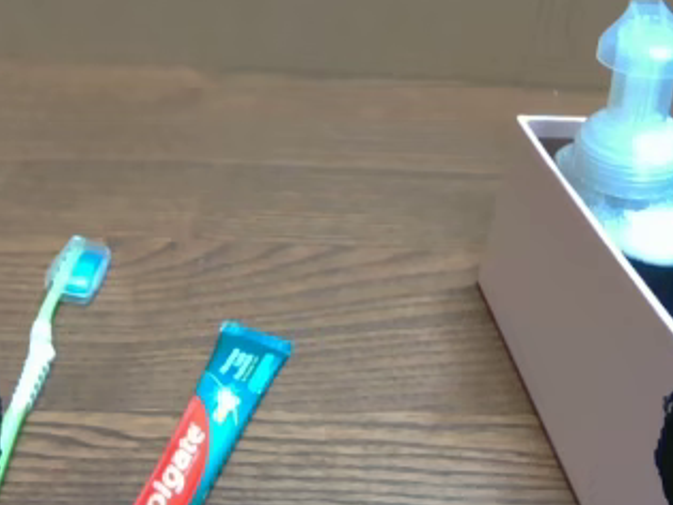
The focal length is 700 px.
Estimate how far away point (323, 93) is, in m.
0.58
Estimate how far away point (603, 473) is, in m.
0.25
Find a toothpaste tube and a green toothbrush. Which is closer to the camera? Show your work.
Toothpaste tube: pixel (251, 354), depth ≈ 31.5 cm
Green toothbrush: pixel (80, 264), depth ≈ 35.8 cm
Comparison: 31.5 < 35.8
Answer: toothpaste tube
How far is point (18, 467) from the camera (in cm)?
26.6
